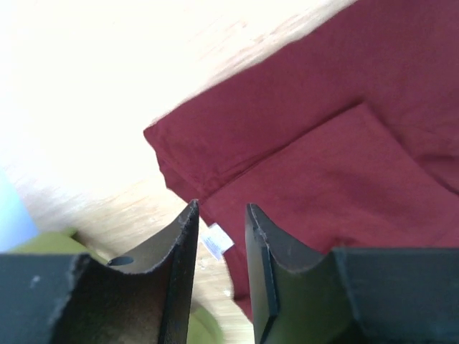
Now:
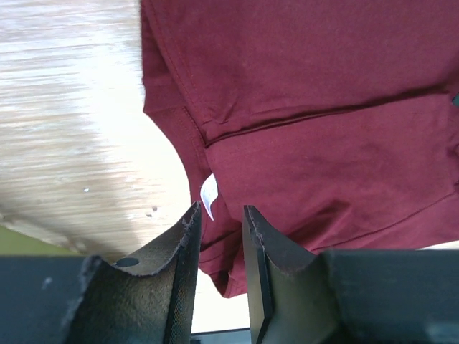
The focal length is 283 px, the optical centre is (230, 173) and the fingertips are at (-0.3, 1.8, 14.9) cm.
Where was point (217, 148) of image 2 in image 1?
[211, 203]
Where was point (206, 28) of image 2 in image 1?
[173, 131]
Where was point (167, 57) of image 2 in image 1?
[159, 155]
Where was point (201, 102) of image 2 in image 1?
[187, 174]
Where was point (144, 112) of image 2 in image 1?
[167, 188]
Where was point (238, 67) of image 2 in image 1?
[202, 146]
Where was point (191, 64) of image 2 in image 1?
[174, 153]
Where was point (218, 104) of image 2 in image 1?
[197, 172]
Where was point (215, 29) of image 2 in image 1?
[179, 130]
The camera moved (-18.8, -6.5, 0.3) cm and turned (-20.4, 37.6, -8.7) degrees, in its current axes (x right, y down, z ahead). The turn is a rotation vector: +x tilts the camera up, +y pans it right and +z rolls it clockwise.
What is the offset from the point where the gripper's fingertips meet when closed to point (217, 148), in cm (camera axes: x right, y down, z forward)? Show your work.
Same point in image 1: (211, 203)
Lens distortion: small
Corrected for the turn = (211, 203) rotated by (20.4, -37.6, 8.7) degrees = (-24, 66)
Parallax in x = -24 − 217 = -241 px
Pixels from centre = -24 − 230 = -254 px
Depth = (focal length × move right − pixels from centre × move ahead) / parallax = (283 × (-18.8) − (-254) × 0.3) / (-241) = (-5320.4 − (-76.2)) / (-241) = -5244.2 / (-241) = 21.8 cm
Right of the camera = (x − centre x) × depth / focal length = (217 − 230) × 21.8 / 283 = -1.0 cm
Down from the camera = (y − centre y) × depth / focal length = (148 − 173) × 21.8 / 283 = -1.9 cm
From the fingertips = (right, down, depth) − fingertips = (-1.0, -1.9, 21.8) − (-0.3, 1.8, 14.9) = (-0.7, -3.7, 6.9) cm
Between the fingers? no
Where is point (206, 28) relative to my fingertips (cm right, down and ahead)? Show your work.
Same point in image 1: (173, 131)
Lens distortion: small
Corrected for the turn = (173, 131) rotated by (20.4, -37.6, 8.7) degrees = (-113, -82)
Parallax in x = -113 − 206 = -319 px
Pixels from centre = -113 − 230 = -343 px
Depth = (focal length × move right − pixels from centre × move ahead) / parallax = (283 × (-18.8) − (-343) × 0.3) / (-319) = (-5320.4 − (-102.9)) / (-319) = -5217.5 / (-319) = 16.4 cm
Right of the camera = (x − centre x) × depth / focal length = (206 − 230) × 16.4 / 283 = -1.4 cm
Down from the camera = (y − centre y) × depth / focal length = (28 − 173) × 16.4 / 283 = -8.4 cm
From the fingertips = (right, down, depth) − fingertips = (-1.4, -8.4, 16.4) − (-0.3, 1.8, 14.9) = (-1.1, -10.2, 1.5) cm
Between the fingers? no
